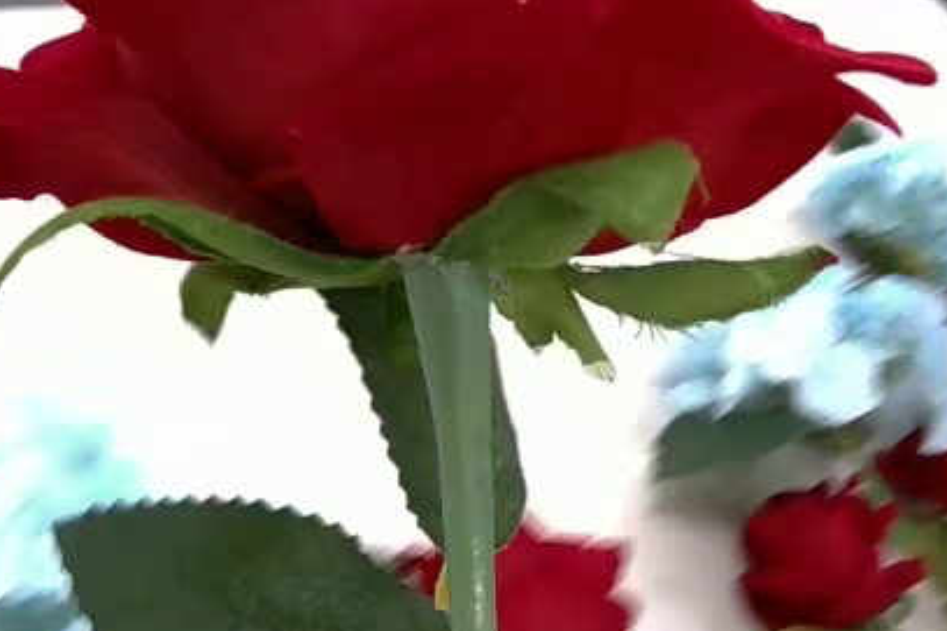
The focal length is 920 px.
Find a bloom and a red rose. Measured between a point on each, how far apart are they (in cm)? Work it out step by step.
Bloom: pixel (568, 608), depth ~ 31.1 cm
Red rose: pixel (820, 557), depth ~ 40.3 cm
Gap in the image plane ~ 12.1 cm
Depth gap = 40.3 - 31.1 = 9.2 cm
Total distance = sqrt(gap in the image plane**2 + depth gap**2) = sqrt(12.1**2 + 9.2**2) = 15.2 cm
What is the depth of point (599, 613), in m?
0.316
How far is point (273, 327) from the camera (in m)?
0.405
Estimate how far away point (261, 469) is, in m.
0.364
